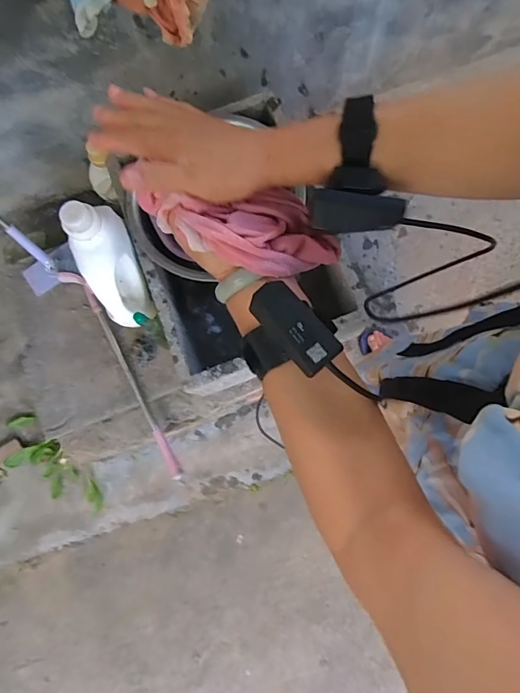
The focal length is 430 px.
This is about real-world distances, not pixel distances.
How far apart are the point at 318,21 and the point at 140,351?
954 mm

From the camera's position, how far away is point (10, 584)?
1389 mm

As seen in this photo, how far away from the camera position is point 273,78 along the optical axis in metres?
1.194

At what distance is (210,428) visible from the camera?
1.403m

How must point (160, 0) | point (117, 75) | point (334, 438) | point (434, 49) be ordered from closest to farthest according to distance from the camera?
1. point (334, 438)
2. point (160, 0)
3. point (117, 75)
4. point (434, 49)

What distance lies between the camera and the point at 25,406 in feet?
4.516

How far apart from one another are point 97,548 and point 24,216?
3.565 ft

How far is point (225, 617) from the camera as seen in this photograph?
53.07 inches

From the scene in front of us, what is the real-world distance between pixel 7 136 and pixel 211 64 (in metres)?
0.542

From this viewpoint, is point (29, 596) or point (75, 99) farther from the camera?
point (29, 596)

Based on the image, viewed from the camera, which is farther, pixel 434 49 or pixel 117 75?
pixel 434 49

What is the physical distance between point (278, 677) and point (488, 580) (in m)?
1.402

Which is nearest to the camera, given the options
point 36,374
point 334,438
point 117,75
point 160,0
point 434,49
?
point 334,438

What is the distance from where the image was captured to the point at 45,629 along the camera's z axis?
1.377 m

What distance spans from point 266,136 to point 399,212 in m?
0.119

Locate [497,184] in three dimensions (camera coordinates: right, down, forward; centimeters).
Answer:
(17.8, -12.2, 31.3)

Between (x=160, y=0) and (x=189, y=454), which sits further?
(x=189, y=454)

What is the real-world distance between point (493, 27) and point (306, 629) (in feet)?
6.442

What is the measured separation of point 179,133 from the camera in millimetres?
345

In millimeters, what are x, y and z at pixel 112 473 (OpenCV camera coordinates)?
(-476, 406, 1409)

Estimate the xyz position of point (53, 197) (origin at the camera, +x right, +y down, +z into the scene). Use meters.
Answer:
(-0.659, -0.478, 1.358)

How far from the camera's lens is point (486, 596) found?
8.07 inches

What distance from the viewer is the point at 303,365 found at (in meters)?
0.302
